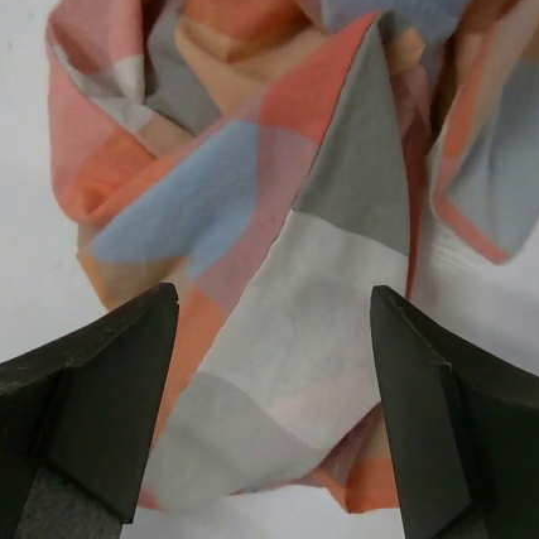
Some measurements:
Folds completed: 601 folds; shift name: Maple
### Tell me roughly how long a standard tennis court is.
A standard tennis court is about 23.8 metres long.

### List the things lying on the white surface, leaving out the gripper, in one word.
Fabric

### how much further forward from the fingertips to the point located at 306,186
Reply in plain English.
Estimated 7.3 cm.

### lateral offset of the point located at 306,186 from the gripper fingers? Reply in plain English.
Estimate: 1.2 cm to the right.

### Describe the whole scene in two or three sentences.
A crumpled piece of fabric with blocks of orange, pink, blue, grey and off-white lies on a white surface. Two dark gripper fingers reach in from the lower left and lower right, on either side of part of the fabric.

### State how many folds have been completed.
601 folds

